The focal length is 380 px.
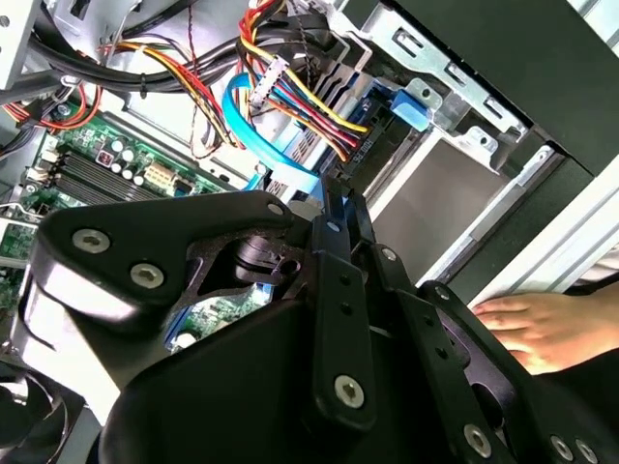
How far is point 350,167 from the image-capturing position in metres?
0.178

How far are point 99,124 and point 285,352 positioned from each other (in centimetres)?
28.4

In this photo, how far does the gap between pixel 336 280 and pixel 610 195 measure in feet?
1.362

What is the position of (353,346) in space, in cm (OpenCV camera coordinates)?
(0.9, 2.3, 7.5)

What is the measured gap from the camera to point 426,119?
0.526ft

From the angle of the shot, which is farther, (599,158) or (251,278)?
(599,158)

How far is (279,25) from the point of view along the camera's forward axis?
0.733 feet

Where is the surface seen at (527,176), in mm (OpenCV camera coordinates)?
(100, -24, 172)

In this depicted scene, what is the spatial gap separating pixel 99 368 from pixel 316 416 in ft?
0.124

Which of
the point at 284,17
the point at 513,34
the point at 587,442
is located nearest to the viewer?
the point at 587,442

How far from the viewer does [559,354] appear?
1.277 feet

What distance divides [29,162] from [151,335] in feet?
1.028

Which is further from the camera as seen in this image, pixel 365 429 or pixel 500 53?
pixel 500 53

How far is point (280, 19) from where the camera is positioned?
222 millimetres

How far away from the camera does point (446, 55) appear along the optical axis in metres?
0.144

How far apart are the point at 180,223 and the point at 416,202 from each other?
0.219 m

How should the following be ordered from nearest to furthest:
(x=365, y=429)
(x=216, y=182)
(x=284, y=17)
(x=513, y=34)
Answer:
(x=365, y=429) → (x=513, y=34) → (x=284, y=17) → (x=216, y=182)

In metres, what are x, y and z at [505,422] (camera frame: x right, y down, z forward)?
(0.047, 0.046, 0.090)

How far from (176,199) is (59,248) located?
0.104 ft

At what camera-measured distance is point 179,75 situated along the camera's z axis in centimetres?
22.5

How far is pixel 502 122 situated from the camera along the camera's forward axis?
15.9 centimetres

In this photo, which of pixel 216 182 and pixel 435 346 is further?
pixel 216 182

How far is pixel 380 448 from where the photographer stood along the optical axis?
66 millimetres
